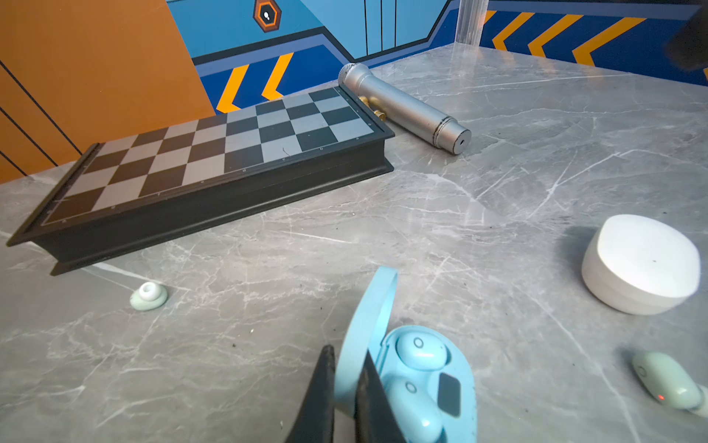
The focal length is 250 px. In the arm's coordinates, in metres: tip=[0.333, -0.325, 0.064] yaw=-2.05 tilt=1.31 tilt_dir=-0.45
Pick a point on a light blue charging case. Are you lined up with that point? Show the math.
Light blue charging case: at (448, 392)
Going straight down, the gripper lands at: (343, 360)
Gap right in the picture ≈ 0.041 m
Gap up in the picture ≈ -0.007 m
Picture right, in the arm's axes = (cos(yaw), sin(yaw)) = (cos(-2.05), sin(-2.05)) = (-0.461, -0.887)
Picture up, in the arm's axes = (-sin(yaw), cos(yaw)) = (0.887, -0.461)
Move = gap right × picture right + gap up × picture up = 0.041 × (-0.461, -0.887) + (-0.007) × (0.887, -0.461) = (-0.025, -0.033) m
Target = tip + move = (0.333, -0.325) + (-0.025, -0.033) = (0.308, -0.358) m
Length of the move = √((-0.025)² + (-0.033)²) = 0.041 m
Lined up (within 0.02 m)? 0.041 ≥ 0.02, so no
